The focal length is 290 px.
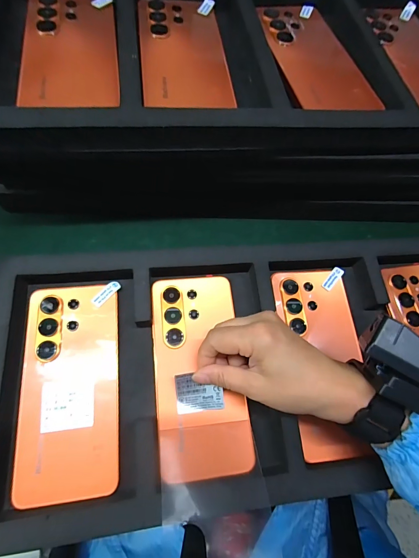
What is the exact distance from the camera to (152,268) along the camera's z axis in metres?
0.279

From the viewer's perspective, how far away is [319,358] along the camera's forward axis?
0.725 feet

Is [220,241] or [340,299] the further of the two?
[220,241]

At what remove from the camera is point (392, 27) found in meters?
0.315

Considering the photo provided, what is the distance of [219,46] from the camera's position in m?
0.280

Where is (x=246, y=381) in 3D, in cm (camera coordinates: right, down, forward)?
(2.8, 7.8, 22.2)

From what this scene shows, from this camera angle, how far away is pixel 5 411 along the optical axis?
8.98 inches

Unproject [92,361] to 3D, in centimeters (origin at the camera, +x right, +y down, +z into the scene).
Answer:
(-10.2, 7.2, 25.5)

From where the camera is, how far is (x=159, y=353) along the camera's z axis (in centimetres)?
26.3

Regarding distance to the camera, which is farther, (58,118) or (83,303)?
(83,303)

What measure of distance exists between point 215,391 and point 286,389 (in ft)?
0.219

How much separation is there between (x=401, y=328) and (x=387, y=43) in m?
0.301

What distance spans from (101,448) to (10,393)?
3.36 inches

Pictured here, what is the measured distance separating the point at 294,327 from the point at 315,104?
20.1cm

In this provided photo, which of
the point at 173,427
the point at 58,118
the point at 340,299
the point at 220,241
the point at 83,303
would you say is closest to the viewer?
the point at 58,118

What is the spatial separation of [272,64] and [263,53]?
0.046 feet

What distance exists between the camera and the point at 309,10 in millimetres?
318

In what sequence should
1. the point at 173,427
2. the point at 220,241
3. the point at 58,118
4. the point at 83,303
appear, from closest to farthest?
the point at 58,118 → the point at 173,427 → the point at 83,303 → the point at 220,241

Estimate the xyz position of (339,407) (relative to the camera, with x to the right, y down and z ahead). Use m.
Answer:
(0.091, 0.091, 0.207)

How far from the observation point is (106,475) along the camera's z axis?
22.5cm

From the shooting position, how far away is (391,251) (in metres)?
0.313

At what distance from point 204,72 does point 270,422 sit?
1.036 feet
